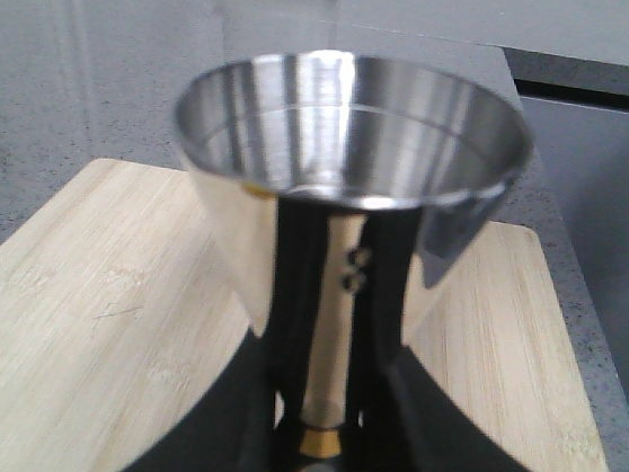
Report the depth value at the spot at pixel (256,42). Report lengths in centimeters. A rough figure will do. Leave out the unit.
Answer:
63
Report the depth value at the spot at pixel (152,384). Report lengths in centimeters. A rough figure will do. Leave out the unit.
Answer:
22
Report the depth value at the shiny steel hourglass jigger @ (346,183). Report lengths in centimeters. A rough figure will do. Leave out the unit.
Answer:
12
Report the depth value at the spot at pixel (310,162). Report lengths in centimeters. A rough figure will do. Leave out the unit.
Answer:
12
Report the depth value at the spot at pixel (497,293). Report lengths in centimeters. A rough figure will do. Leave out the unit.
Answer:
28
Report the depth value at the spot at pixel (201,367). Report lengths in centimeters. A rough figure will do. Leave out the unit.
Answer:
23
